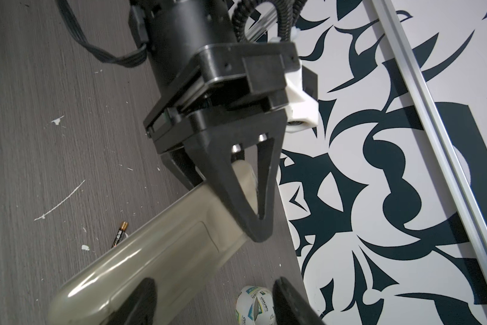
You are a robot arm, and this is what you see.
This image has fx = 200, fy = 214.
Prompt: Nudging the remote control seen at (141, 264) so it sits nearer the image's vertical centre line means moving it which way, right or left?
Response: right

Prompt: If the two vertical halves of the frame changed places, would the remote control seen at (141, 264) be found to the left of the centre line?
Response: no

